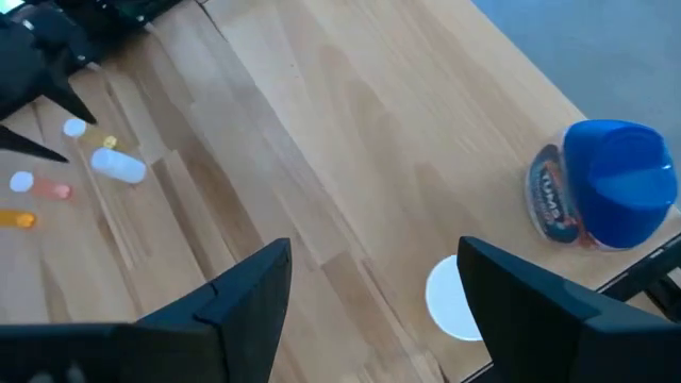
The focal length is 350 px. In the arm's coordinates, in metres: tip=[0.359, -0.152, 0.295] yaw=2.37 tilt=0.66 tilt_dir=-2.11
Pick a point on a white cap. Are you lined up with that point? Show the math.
White cap: at (455, 298)
Spot straight below the gripper: (398, 273)
Gap right in the picture ≈ 0.032 m
Gap up in the picture ≈ -0.016 m
Picture right, in the arm's axes = (cos(yaw), sin(yaw)) = (cos(2.37), sin(2.37)) = (-0.717, 0.697)
Picture up, in the arm's axes = (-sin(yaw), cos(yaw)) = (-0.697, -0.717)
Move = gap right * picture right + gap up * picture up = 0.032 * (-0.717, 0.697) + (-0.016) * (-0.697, -0.717) = (-0.012, 0.034) m
Target = tip + move = (0.359, -0.152) + (-0.012, 0.034) = (0.347, -0.118) m
Distance to move = sqrt((-0.012)^2 + 0.034^2) = 0.036 m
Lined up (within 0.02 m)? 0.036 >= 0.02, so no
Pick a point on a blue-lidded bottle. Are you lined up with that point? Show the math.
Blue-lidded bottle: at (604, 186)
Spot straight below the gripper: (398, 273)
Gap right in the picture ≈ 0.104 m
Gap up in the picture ≈ 0.037 m
Picture right, in the arm's axes = (cos(yaw), sin(yaw)) = (cos(2.37), sin(2.37)) = (-0.717, 0.697)
Picture up, in the arm's axes = (-sin(yaw), cos(yaw)) = (-0.697, -0.717)
Move = gap right * picture right + gap up * picture up = 0.104 * (-0.717, 0.697) + 0.037 * (-0.697, -0.717) = (-0.100, 0.046) m
Target = tip + move = (0.359, -0.152) + (-0.100, 0.046) = (0.259, -0.106) m
Distance to move = sqrt((-0.100)^2 + 0.046^2) = 0.110 m
Lined up (within 0.02 m)? 0.110 >= 0.02, so no
